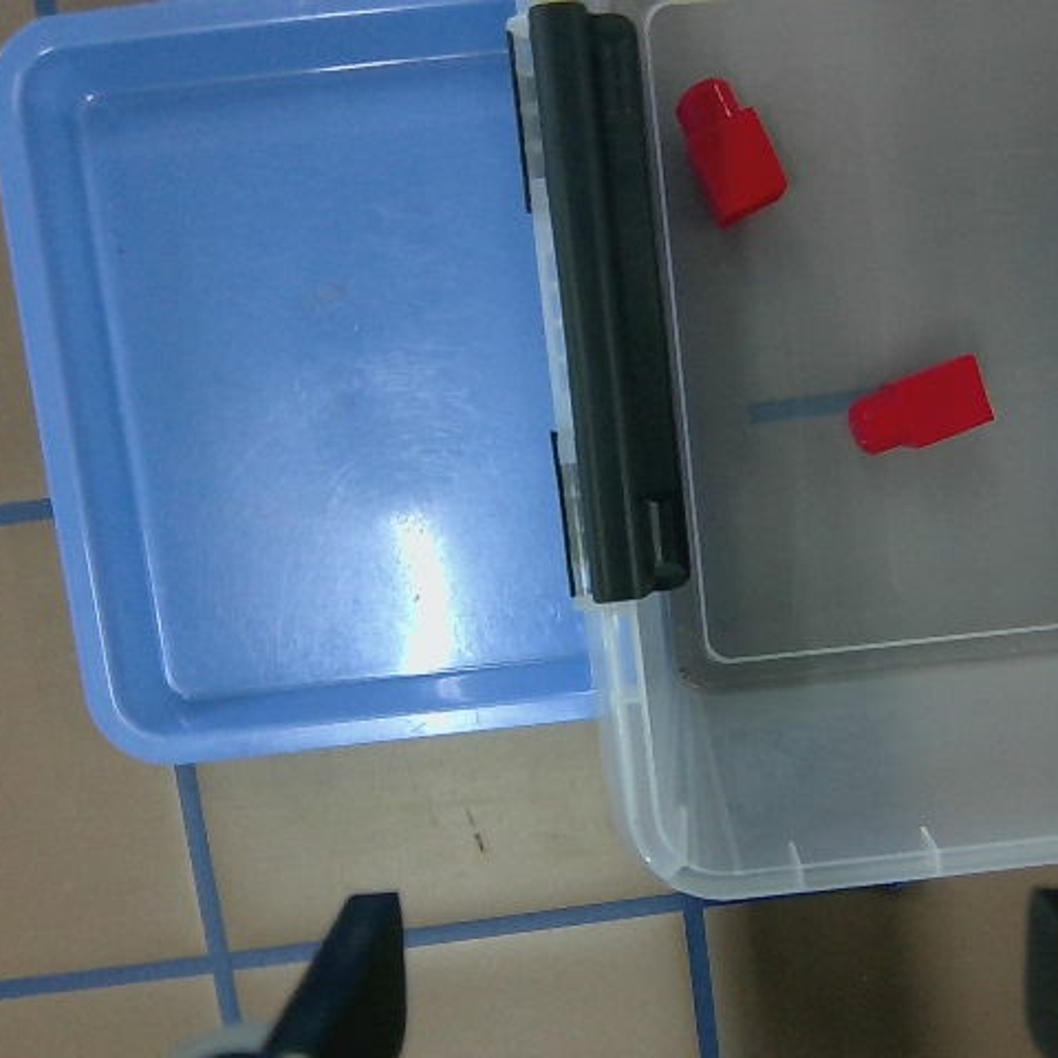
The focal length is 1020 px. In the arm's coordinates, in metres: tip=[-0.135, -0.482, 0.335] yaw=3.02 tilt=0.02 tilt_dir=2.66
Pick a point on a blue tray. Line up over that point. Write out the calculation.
Blue tray: at (307, 397)
Spot straight below the gripper: (658, 575)
Error right in the picture ≈ -0.165 m
Error up in the picture ≈ 0.086 m
Picture right, in the arm's axes = (cos(yaw), sin(yaw)) = (cos(3.02), sin(3.02)) = (-0.993, 0.121)
Picture up, in the arm's axes = (-sin(yaw), cos(yaw)) = (-0.121, -0.993)
Move = error right * picture right + error up * picture up = -0.165 * (-0.993, 0.121) + 0.086 * (-0.121, -0.993) = (0.153, -0.105) m
Goal = tip + move = (-0.135, -0.482) + (0.153, -0.105) = (0.018, -0.587) m
Distance to move = sqrt(0.153^2 + (-0.105)^2) = 0.186 m
Lined up before moving (within 0.02 m)? 0.186 >= 0.02, so no
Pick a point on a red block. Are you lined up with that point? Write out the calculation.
Red block: at (924, 406)
Spot straight below the gripper: (658, 575)
Error right in the picture ≈ 0.116 m
Error up in the picture ≈ 0.080 m
Picture right, in the arm's axes = (cos(yaw), sin(yaw)) = (cos(3.02), sin(3.02)) = (-0.993, 0.121)
Picture up, in the arm's axes = (-sin(yaw), cos(yaw)) = (-0.121, -0.993)
Move = error right * picture right + error up * picture up = 0.116 * (-0.993, 0.121) + 0.080 * (-0.121, -0.993) = (-0.125, -0.065) m
Goal = tip + move = (-0.135, -0.482) + (-0.125, -0.065) = (-0.260, -0.547) m
Distance to move = sqrt((-0.125)^2 + (-0.065)^2) = 0.141 m
Lined up (within 0.02 m)? 0.141 >= 0.02, so no
